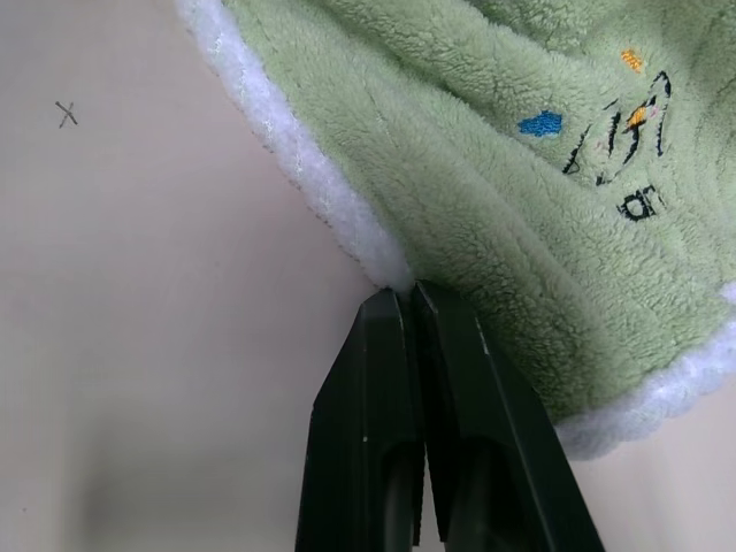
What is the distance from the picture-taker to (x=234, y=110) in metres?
0.089

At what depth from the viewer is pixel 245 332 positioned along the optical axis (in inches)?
3.41

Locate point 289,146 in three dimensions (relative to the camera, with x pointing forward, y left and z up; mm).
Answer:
(88, 14, 25)

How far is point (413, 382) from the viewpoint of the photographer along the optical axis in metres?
0.066

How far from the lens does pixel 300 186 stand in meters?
0.089

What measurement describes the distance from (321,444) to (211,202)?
51mm

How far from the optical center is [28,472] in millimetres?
78

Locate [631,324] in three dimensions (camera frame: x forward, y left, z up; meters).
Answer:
(0.089, -0.053, -0.010)

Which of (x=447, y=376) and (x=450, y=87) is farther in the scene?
(x=450, y=87)

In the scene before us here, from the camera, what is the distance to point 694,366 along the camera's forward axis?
91mm

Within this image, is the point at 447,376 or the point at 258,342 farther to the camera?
the point at 258,342

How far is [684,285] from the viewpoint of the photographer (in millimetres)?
98

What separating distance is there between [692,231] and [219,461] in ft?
0.390

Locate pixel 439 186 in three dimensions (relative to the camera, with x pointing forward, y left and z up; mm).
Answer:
(87, -15, 17)

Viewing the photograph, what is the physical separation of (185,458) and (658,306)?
9.8 centimetres

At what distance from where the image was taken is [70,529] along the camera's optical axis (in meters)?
0.079

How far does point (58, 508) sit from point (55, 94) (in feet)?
0.249

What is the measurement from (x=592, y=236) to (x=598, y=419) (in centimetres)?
3.7

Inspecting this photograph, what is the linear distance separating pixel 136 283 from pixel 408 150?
0.057 m

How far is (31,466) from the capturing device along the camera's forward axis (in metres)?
0.078
